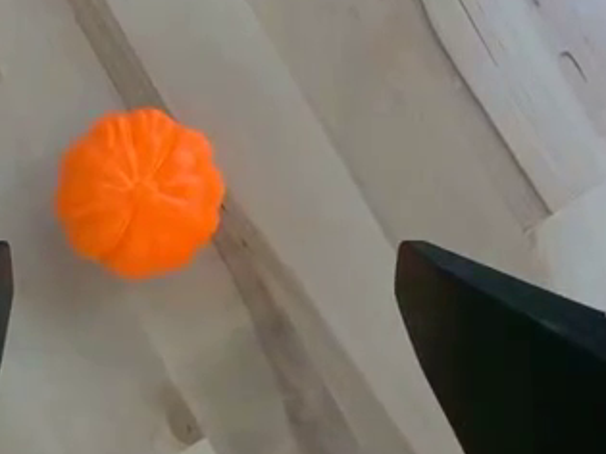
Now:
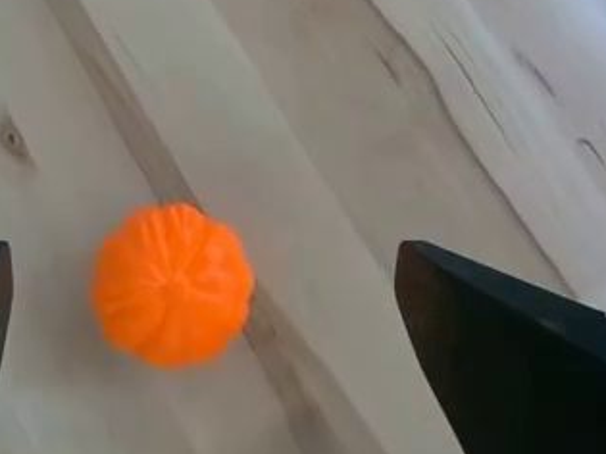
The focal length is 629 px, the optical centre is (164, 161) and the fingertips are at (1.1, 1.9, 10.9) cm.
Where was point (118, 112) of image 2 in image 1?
[85, 15]
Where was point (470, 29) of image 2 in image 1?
out of view
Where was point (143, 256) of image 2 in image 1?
[110, 162]
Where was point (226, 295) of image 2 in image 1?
[195, 201]
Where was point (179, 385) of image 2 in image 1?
[147, 294]
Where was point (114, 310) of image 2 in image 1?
[79, 217]
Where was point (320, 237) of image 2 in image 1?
[294, 148]
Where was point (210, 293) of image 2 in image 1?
[178, 199]
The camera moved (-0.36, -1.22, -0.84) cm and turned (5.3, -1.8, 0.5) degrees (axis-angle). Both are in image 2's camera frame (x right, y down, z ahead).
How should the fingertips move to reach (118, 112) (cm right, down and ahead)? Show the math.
In image 1: (85, 15)
Lens distortion: small
Without the rotation = (85, 15) rotated by (-5.3, 1.8, -0.5) degrees = (105, 76)
Parallax in y = 76 - 112 = -36 px
Pixels from centre = 76 - 161 = -85 px
Depth = (focal length * move down - pixels from centre * move ahead) / parallax = (629 * (-1.22) - (-85) * (-0.84)) / (-36) = (-767.38 - 71.4) / (-36) = -838.78 / (-36) = 23.3 cm
Right of the camera = (x - centre x) * depth / focal length = (118 - 164) * 23.3 / 629 = -1.7 cm
Down from the camera = (y - centre y) * depth / focal length = (112 - 161) * 23.3 / 629 = -1.8 cm
From the fingertips = (right, down, depth) - fingertips = (-1.7, -1.8, 23.3) - (1.1, 1.9, 10.9) = (-2.8, -3.7, 12.4) cm
Between the fingers? no
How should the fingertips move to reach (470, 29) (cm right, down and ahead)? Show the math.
In image 1: out of view, so can't triangulate
Estimated depth: about 24.1 cm
Right of the camera = (x - centre x) * depth / focal length = (470 - 164) * 24.1 / 629 = 11.7 cm
Down from the camera = (y - centre y) * depth / focal length = (29 - 161) * 24.1 / 629 = -5.1 cm
From the fingertips = (right, down, depth) - fingertips = (11.7, -5.1, 24.1) - (1.1, 1.9, 10.9) = (10.6, -7.0, 13.2) cm
Between the fingers? no
